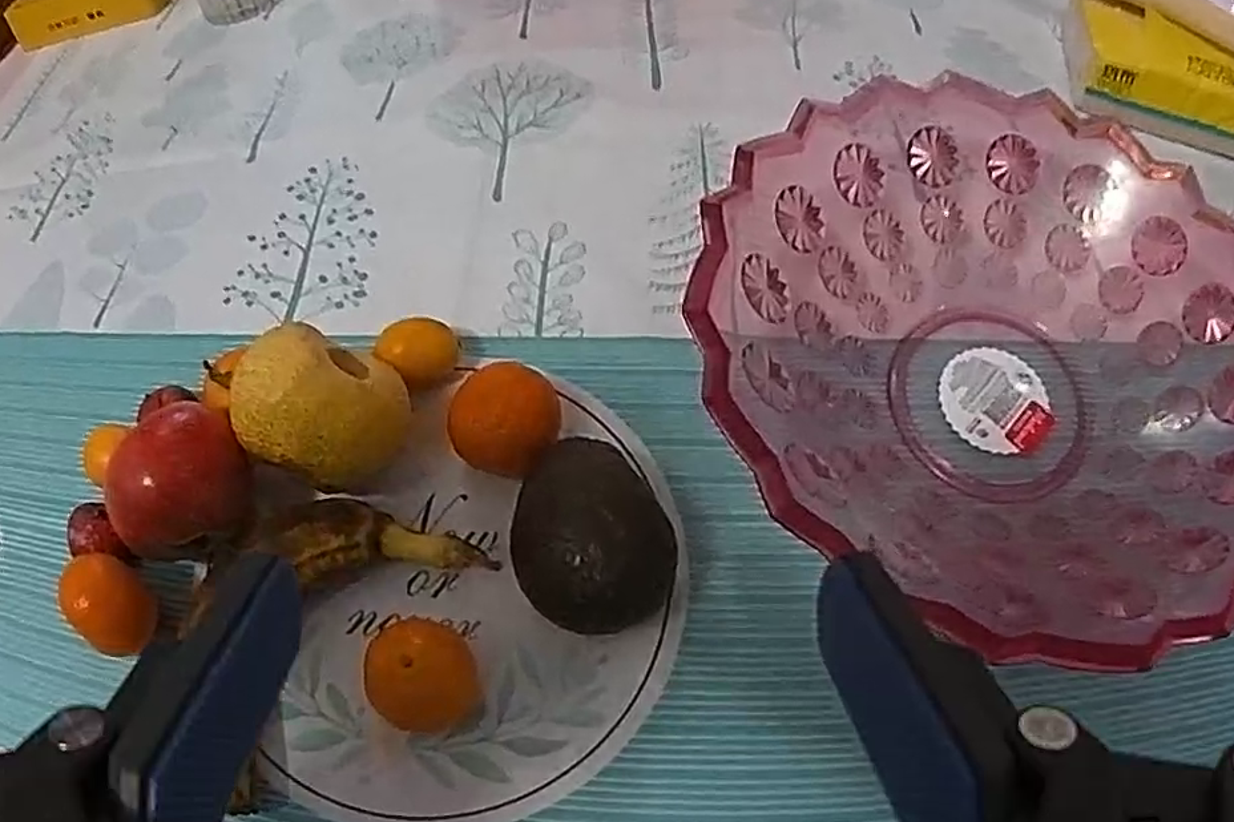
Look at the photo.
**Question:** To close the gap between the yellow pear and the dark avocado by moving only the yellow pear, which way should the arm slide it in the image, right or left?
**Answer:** Right.

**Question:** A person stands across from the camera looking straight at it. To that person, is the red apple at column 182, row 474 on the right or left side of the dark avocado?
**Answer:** Right.

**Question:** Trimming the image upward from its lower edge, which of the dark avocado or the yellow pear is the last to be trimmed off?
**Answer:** The yellow pear.

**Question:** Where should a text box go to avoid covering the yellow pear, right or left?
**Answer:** Right.

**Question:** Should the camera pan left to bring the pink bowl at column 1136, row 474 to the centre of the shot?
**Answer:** No.

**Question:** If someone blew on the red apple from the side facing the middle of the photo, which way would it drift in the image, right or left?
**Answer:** Left.

